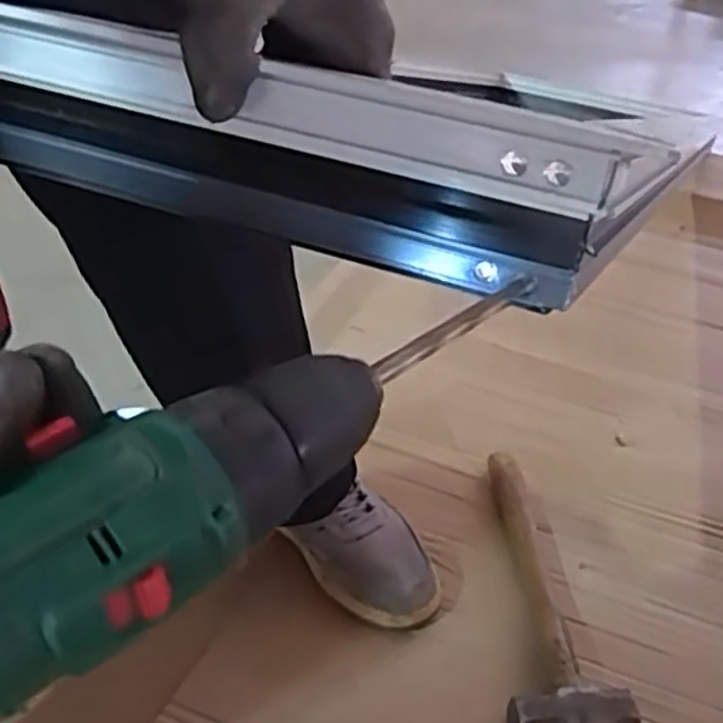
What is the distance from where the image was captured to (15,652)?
193 millimetres

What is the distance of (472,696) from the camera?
69.3 cm

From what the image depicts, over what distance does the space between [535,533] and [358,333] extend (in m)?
0.461

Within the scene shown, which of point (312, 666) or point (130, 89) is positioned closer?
point (130, 89)

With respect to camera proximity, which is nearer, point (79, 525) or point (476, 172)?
point (79, 525)

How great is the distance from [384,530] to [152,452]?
596mm

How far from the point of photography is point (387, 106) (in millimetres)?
347

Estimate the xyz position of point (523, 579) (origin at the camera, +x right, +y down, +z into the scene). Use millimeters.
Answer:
(163, 218, 803)

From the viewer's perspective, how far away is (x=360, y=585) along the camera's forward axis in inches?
30.18

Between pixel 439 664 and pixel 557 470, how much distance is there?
0.314 meters

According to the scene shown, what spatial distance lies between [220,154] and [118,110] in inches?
2.24

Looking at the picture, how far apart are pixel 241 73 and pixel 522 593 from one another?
1.983 ft

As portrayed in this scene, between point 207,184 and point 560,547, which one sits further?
point 560,547

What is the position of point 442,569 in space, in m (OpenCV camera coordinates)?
(0.082, 0.209, 0.813)

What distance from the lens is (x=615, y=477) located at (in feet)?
3.122

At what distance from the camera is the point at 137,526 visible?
0.701 ft

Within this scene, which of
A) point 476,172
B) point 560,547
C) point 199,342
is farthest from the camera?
point 560,547

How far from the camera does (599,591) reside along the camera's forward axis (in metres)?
0.806

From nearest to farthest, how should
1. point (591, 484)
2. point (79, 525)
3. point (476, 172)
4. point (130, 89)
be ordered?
point (79, 525)
point (476, 172)
point (130, 89)
point (591, 484)

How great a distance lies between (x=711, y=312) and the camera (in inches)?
50.84

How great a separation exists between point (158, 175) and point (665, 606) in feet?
2.145

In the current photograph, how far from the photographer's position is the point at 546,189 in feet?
1.064

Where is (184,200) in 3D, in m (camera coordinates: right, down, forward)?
(-0.085, -0.078, 0.409)
